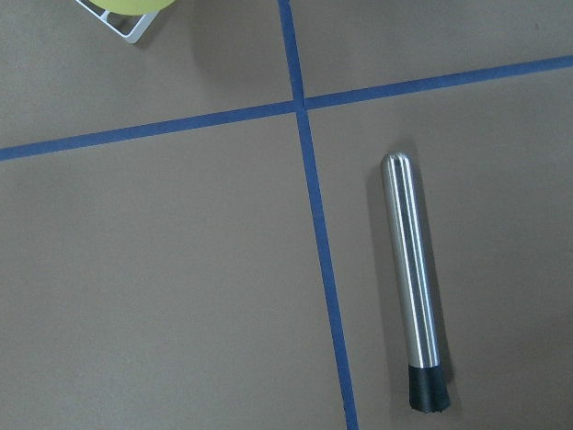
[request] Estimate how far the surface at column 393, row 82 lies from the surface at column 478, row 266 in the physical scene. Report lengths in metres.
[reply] Roughly 0.170 metres.
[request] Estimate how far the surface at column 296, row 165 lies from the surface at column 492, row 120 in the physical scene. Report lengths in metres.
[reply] Roughly 0.167 metres.
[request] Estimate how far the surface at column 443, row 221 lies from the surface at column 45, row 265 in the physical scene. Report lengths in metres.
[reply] Roughly 0.335 metres.
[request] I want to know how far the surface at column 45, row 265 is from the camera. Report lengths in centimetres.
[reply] Estimated at 35.7 centimetres.
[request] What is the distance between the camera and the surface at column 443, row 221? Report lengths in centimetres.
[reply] 35.8 centimetres, roughly.
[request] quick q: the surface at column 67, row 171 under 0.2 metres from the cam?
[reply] No
